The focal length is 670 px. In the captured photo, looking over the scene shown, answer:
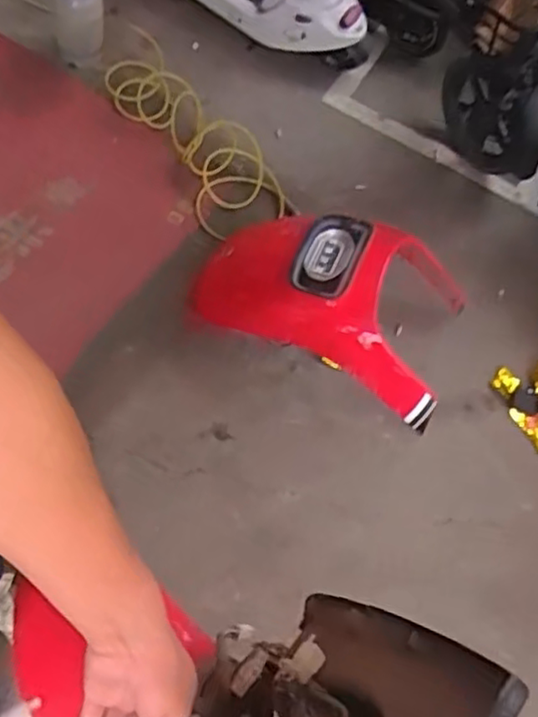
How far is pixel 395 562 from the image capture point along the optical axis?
1.33m

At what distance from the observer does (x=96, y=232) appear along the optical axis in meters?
1.62

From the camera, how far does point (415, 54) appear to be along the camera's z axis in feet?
6.38

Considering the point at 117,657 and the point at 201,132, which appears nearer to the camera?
the point at 117,657

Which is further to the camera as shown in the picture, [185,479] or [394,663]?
[185,479]

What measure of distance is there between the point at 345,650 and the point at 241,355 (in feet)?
3.27

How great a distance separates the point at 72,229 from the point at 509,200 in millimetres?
1150

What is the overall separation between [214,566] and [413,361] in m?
0.70

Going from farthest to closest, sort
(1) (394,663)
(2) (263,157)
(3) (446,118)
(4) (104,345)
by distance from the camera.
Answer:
(3) (446,118) > (2) (263,157) > (4) (104,345) > (1) (394,663)

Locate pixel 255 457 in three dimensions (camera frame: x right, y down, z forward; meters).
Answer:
(-0.029, 0.206, 1.390)

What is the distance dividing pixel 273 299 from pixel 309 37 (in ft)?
2.37

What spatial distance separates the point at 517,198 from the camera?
1.84 metres

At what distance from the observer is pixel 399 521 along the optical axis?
139.1 centimetres

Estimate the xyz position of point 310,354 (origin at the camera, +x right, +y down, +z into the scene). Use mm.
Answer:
(93, -9, 1523)

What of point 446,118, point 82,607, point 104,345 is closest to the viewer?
point 82,607

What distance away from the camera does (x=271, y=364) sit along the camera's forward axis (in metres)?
1.53

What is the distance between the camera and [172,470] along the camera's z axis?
1.37m

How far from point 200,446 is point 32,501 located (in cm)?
100.6

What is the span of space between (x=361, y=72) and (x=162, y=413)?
40.81 inches

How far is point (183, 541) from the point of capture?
52.77 inches

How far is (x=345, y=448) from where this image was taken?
1.42m

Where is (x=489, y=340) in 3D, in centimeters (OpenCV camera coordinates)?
(53.9, -4.4, 165.7)
